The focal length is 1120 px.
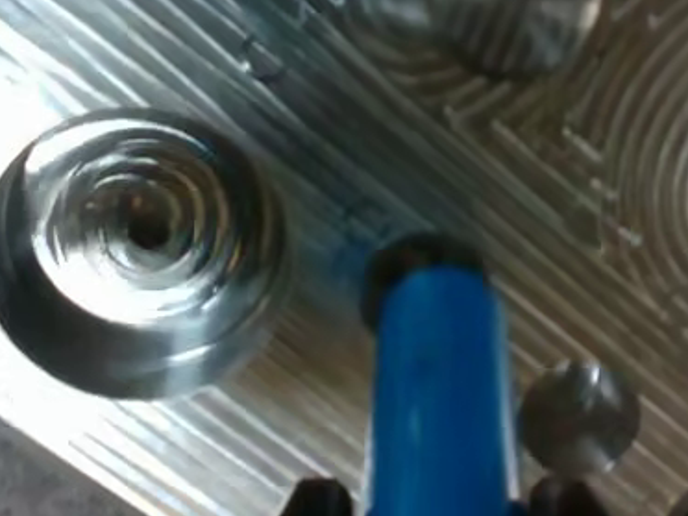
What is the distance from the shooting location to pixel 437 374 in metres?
0.124

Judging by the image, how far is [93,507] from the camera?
22.4cm

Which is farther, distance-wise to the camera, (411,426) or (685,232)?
(685,232)

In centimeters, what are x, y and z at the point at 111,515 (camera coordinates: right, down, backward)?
(-4.5, 5.1, -22.5)

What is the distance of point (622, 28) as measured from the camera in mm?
150

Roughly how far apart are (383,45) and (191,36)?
0.082 ft

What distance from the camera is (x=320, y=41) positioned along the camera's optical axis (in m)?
0.147

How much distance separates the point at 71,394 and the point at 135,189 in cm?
3.1

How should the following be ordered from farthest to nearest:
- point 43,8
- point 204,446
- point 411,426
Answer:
point 204,446 > point 43,8 > point 411,426

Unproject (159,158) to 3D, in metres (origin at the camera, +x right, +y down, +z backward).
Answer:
(-0.024, -0.013, -0.150)

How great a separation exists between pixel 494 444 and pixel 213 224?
0.057 meters

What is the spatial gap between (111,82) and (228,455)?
5.6 cm

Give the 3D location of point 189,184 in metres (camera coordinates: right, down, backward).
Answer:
(-0.021, -0.010, -0.152)

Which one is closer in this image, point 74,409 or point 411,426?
point 411,426

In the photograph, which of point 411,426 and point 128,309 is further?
point 128,309

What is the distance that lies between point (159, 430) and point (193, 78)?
5.0 centimetres

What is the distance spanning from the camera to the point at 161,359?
0.522 feet

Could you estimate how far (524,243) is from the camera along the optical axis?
158mm

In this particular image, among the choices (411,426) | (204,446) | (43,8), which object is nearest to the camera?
(411,426)

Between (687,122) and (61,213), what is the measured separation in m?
0.086

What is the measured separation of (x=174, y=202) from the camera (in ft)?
0.500

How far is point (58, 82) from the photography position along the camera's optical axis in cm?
14.5

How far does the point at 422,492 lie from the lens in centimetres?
10.4
